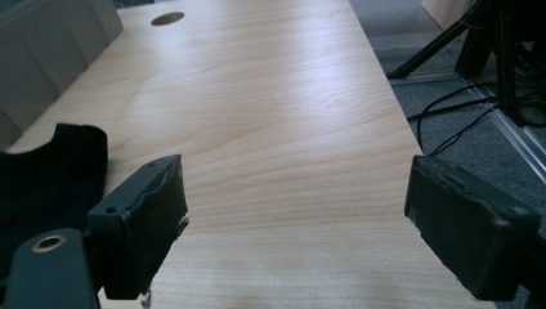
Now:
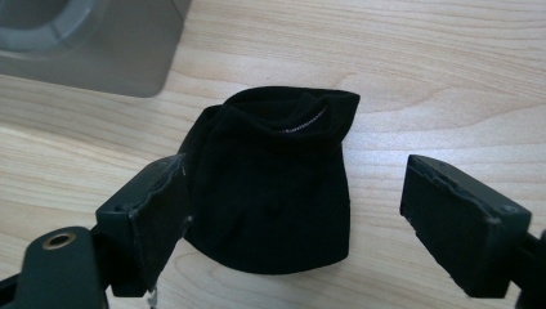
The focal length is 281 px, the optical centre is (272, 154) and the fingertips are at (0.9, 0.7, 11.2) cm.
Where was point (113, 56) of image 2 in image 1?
out of view
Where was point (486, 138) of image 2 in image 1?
[228, 153]
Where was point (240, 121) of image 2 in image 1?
out of view
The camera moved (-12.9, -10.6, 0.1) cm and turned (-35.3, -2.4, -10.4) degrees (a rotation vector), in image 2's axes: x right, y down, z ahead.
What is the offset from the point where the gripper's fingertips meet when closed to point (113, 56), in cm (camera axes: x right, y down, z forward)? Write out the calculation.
In image 1: out of view, so can't triangulate
Depth ≈ 12.8 cm
Right of the camera = (x - centre x) · depth / focal length = (113 - 272) · 12.8 / 281 = -7.2 cm
Down from the camera = (y - centre y) · depth / focal length = (56 - 154) · 12.8 / 281 = -4.5 cm
From the fingertips = (right, down, depth) - fingertips = (-7.2, -4.5, 12.8) - (0.9, 0.7, 11.2) = (-8.1, -5.2, 1.6) cm
Between the fingers? no
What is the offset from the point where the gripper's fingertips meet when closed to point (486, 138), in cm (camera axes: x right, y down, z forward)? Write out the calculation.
In image 1: (228, 153)
Lens distortion: small
Corrected for the turn = (228, 153) rotated by (35.3, 2.4, 10.4) degrees = (251, -54)
Shift in x = 251 - 486 = -235 px
Pixels from centre = 251 - 272 = -21 px
Depth = (focal length · move right - pixels from centre · move ahead) / shift = (281 · (-12.9) - (-21) · 0.1) / (-235) = (-3624.9 - (-2.1)) / (-235) = -3622.8 / (-235) = 15.4 cm
Right of the camera = (x - centre x) · depth / focal length = (486 - 272) · 15.4 / 281 = 11.7 cm
Down from the camera = (y - centre y) · depth / focal length = (138 - 154) · 15.4 / 281 = -0.9 cm
From the fingertips = (right, down, depth) - fingertips = (11.7, -0.9, 15.4) - (0.9, 0.7, 11.2) = (10.8, -1.6, 4.2) cm
Between the fingers? no
